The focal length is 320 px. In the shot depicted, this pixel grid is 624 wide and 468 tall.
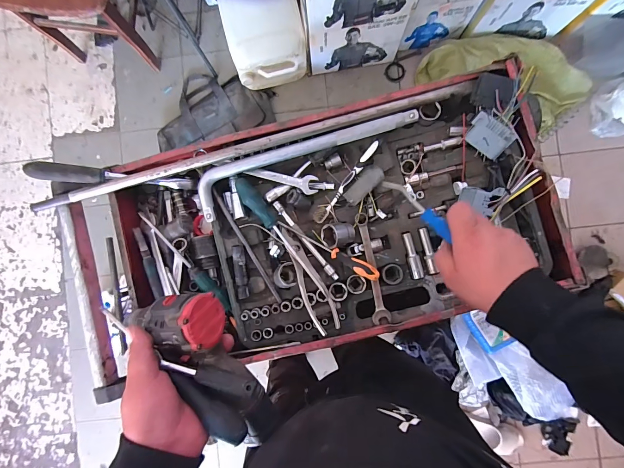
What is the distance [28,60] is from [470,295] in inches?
75.90

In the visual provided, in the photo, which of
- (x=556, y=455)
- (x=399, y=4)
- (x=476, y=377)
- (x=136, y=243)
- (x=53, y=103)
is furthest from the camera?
(x=53, y=103)

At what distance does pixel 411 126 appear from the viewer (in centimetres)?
56.2

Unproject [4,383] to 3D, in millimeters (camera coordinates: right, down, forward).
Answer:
(-1291, 628, 1347)

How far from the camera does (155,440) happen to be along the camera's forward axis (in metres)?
0.302

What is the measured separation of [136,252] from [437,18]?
1.241 metres

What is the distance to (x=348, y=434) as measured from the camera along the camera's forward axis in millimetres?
292

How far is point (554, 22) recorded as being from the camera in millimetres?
1160

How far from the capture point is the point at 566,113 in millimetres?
1271

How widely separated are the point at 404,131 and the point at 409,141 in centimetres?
2.2

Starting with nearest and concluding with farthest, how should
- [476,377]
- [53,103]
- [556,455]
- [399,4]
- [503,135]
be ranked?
[503,135], [399,4], [476,377], [556,455], [53,103]

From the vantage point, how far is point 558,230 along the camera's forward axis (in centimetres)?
49.8

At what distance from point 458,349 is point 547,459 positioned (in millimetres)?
609

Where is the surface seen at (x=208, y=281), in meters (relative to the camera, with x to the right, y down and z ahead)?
(-0.179, 0.083, 0.554)

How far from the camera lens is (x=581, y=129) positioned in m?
1.261

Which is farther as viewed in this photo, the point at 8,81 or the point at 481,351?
the point at 8,81

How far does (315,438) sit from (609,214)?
1.558 m

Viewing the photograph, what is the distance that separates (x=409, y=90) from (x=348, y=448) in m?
0.494

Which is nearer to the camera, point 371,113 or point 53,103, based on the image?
point 371,113

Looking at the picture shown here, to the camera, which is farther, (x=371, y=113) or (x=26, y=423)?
(x=26, y=423)

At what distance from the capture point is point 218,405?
34.4 centimetres

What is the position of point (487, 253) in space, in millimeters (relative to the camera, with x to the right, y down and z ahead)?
(197, 21, 359)

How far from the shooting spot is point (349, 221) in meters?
0.545
